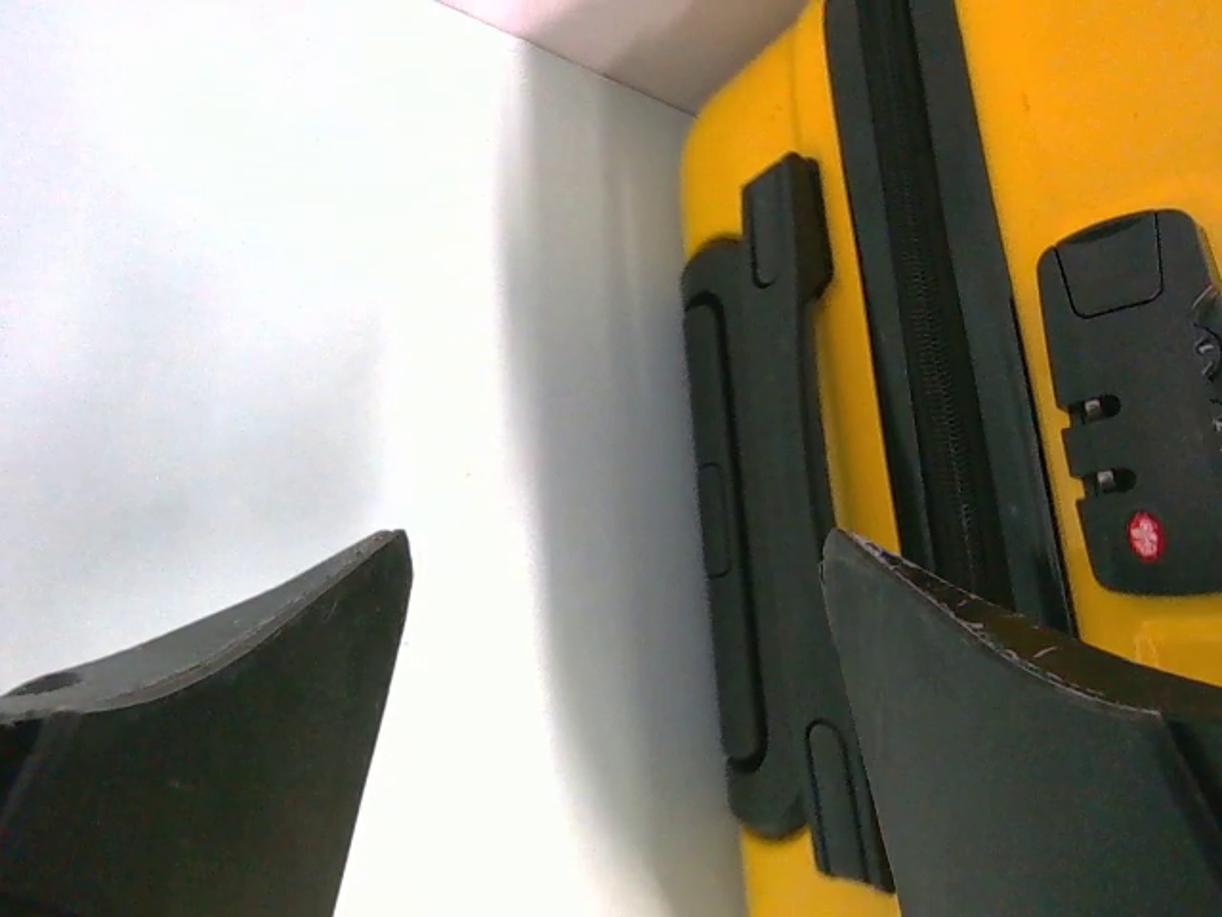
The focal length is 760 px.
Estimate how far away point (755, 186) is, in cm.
24.7
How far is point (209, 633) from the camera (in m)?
0.094
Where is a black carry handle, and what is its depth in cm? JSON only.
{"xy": [757, 497], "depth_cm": 23.4}
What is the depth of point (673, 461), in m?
0.302
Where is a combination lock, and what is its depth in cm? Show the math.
Pixel: (1137, 421)
Endpoints: (1130, 214), (1130, 593)
Apparent span = 593 − 214 = 379 px
Real span ≈ 8.1 cm
Depth = focal length × real span ÷ apparent span = 760 × 8.1 ÷ 379 = 16.2 cm
